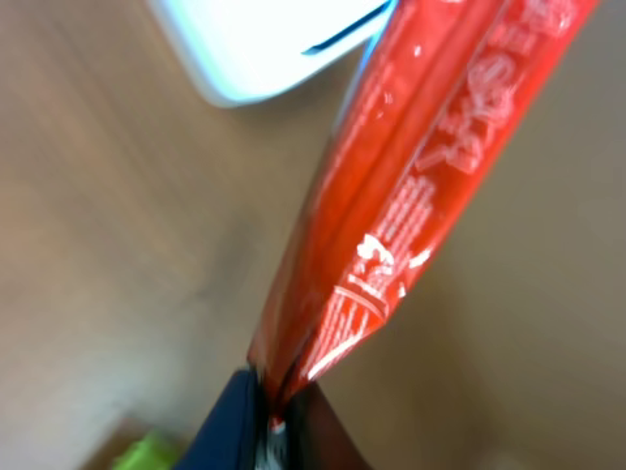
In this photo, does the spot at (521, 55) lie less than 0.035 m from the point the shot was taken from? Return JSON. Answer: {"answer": false}
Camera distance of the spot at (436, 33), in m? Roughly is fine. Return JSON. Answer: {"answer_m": 0.07}
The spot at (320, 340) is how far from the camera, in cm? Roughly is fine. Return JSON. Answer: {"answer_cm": 8}
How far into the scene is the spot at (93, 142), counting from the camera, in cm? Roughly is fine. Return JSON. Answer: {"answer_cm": 23}
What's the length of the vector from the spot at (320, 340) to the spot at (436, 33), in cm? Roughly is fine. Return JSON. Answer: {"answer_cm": 6}
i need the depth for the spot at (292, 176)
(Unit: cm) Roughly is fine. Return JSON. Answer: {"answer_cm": 33}
